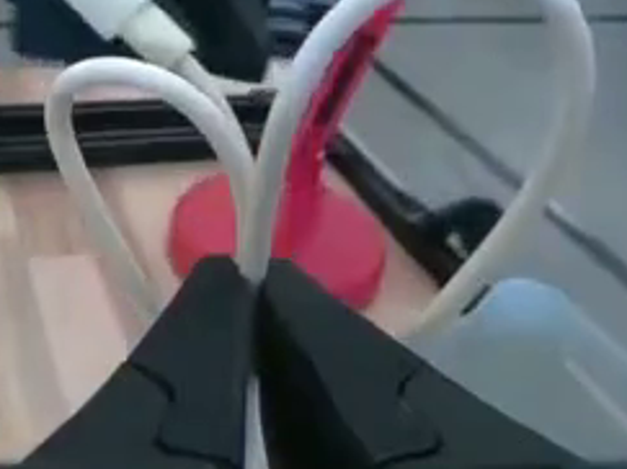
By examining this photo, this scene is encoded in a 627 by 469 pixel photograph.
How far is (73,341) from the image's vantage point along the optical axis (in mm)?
489

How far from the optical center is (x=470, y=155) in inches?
116.45

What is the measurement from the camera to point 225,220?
57.8 centimetres

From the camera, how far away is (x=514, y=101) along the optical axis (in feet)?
11.220

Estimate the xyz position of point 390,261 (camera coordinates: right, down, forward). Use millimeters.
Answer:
(53, 18, 631)

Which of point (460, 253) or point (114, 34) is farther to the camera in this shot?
point (460, 253)

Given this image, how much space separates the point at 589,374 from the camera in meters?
0.471

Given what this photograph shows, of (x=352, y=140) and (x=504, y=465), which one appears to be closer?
(x=504, y=465)

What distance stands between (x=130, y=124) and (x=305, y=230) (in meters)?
0.200

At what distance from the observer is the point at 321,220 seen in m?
0.602

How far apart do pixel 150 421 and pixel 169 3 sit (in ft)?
0.783

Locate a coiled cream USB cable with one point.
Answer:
(378,68)

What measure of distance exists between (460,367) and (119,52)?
0.314m

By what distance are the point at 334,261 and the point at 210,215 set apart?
9.0cm

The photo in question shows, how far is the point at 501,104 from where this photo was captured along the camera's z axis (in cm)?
337.3

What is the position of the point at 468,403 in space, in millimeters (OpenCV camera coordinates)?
(12, 13, 73)

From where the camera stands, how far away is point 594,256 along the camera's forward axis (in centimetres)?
255.7

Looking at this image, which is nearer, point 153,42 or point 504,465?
point 504,465
